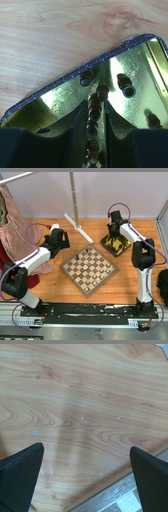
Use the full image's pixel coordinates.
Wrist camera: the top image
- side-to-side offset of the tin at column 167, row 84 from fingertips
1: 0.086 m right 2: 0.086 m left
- 1
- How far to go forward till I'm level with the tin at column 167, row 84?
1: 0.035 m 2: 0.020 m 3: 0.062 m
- 1
